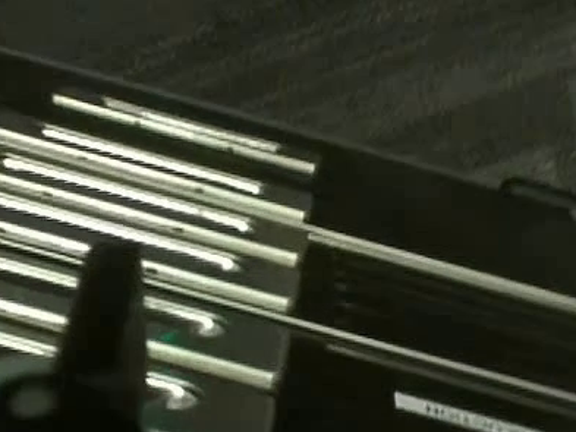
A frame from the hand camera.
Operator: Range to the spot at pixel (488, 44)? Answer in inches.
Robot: about 42.5 inches
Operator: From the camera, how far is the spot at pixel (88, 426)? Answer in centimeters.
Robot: about 10.7 centimeters
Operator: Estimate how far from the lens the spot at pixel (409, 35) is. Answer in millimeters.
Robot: about 1081 millimeters
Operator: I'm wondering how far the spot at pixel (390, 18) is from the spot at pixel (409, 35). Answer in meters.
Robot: about 0.026 meters
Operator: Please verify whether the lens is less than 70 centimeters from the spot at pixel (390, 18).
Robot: no
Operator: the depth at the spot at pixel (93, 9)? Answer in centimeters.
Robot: about 109.2 centimeters
